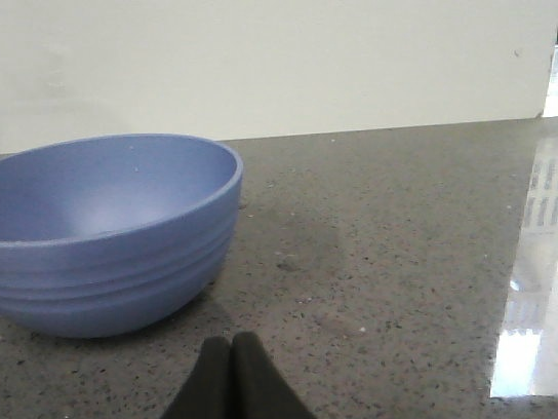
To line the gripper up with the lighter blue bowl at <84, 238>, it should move 0.054 m left and 0.006 m up.
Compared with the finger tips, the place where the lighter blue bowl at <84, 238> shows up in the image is higher.
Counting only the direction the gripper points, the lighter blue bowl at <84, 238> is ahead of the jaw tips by 0.073 m.
